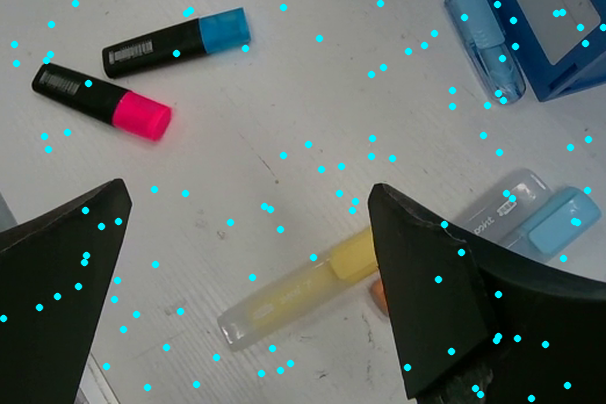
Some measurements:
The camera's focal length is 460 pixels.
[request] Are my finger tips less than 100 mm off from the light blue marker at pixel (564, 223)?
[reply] No.
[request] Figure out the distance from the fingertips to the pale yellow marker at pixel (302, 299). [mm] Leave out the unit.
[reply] 133
